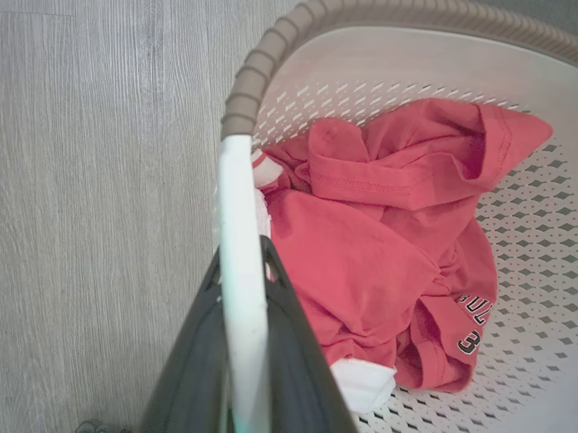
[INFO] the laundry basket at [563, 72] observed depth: 0.161 meters
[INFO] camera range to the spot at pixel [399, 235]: 0.195 meters
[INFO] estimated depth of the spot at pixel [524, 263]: 0.264 meters
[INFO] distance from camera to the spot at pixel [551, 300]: 0.249 meters
